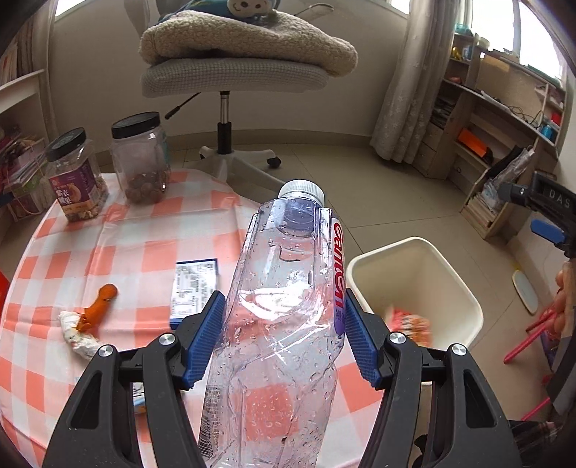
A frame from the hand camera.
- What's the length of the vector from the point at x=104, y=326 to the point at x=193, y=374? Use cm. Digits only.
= 24.3
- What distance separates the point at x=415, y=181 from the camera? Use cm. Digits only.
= 121.0
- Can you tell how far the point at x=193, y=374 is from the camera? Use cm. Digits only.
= 6.2
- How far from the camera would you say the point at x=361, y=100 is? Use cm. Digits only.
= 119.7
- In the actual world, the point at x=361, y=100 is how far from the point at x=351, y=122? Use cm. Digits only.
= 17.1
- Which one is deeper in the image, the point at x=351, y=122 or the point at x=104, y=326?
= point at x=351, y=122
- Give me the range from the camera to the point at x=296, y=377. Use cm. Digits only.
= 7.5
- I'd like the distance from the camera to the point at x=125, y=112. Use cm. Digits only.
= 81.7
